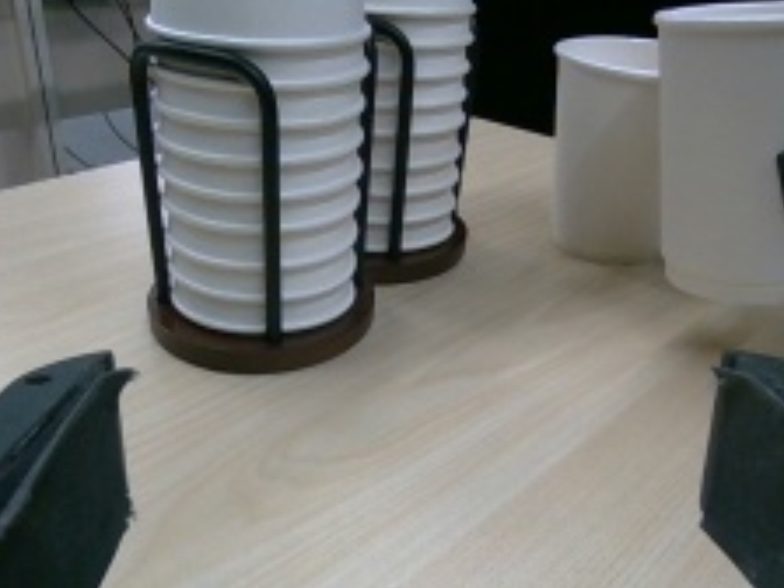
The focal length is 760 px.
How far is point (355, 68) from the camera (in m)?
0.277
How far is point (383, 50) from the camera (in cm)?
31.6
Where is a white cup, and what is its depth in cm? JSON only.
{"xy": [607, 134], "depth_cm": 37.4}
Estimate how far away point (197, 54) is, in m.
0.252
